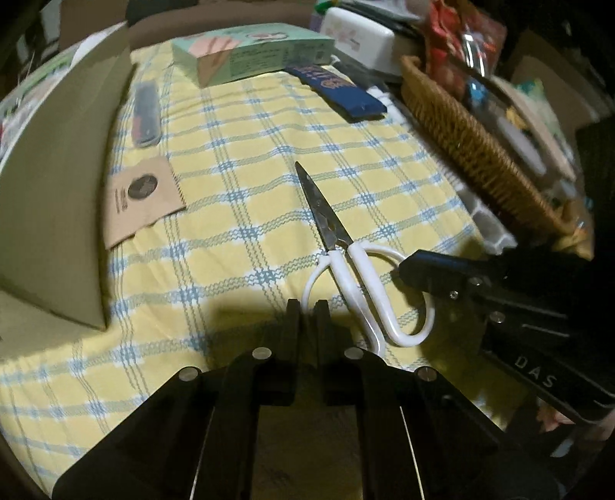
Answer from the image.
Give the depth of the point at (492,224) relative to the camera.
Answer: about 0.18 metres
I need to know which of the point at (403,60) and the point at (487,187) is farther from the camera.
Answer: the point at (403,60)
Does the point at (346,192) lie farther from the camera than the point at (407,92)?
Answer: nope
